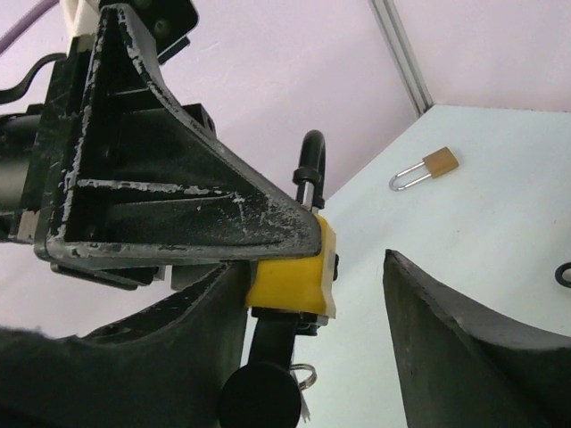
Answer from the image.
does point x=408, y=65 sit further than 180 cm away from the lens
Yes or no? -> No
Camera-wise, point x=330, y=102 or point x=3, y=27, which is closer? -> Closer: point x=3, y=27
Camera-to-point x=206, y=210 range? A rough figure will do. -> Roughly 13 cm.
In this picture, how far from the camera is point x=424, y=194? A rough figure will do. -> The camera is 59 cm from point x=424, y=194.
Is point x=534, y=321 less than 50 cm out from the lens? Yes or no? -> Yes
Depth of point x=288, y=170 from the viewer? A rough figure will do. -> 76 cm or so.
How far off is point x=534, y=321 from point x=330, y=102? A rough figure will do. -> Approximately 54 cm.
